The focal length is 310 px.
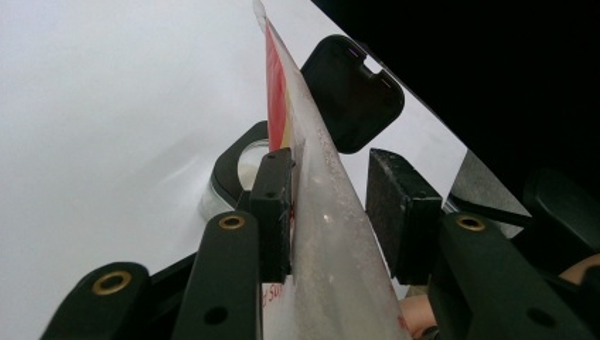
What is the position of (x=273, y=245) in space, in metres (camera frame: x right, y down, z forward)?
(-0.007, 0.020, 0.081)

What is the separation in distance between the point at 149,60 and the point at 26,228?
0.186 metres

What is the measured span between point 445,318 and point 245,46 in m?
0.368

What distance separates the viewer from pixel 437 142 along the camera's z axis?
0.443 meters

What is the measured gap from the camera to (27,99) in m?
0.252

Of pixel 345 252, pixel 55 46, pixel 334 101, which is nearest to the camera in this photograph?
pixel 345 252

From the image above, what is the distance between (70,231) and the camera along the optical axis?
0.228 meters

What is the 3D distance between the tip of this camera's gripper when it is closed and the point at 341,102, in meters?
0.118

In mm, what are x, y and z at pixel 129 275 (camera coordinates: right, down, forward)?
(-34, 21, 61)

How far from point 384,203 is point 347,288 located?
31mm

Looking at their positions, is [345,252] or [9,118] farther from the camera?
[9,118]

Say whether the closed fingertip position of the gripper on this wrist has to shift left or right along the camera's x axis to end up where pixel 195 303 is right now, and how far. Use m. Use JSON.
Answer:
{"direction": "left", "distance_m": 0.028}

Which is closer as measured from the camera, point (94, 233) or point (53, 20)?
point (94, 233)

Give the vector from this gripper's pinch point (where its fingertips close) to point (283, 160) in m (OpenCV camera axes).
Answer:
(-0.015, -0.005, -0.010)

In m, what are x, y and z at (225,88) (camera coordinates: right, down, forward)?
(-0.082, -0.089, 0.336)

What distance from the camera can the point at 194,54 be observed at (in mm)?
337

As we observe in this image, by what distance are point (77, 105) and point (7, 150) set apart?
0.061 meters

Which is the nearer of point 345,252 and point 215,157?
point 345,252

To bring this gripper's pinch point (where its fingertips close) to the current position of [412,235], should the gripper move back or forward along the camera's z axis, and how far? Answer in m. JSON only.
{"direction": "back", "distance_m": 0.032}

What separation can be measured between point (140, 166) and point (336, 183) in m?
0.231

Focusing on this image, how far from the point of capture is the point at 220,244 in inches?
2.65

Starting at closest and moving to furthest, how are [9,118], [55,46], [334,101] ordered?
[334,101] → [9,118] → [55,46]

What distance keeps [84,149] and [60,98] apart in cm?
5.3

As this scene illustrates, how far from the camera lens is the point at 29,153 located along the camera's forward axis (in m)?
0.237

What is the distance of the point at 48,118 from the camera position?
0.831 ft

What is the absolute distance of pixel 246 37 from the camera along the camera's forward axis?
378 millimetres

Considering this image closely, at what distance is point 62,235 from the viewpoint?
225mm
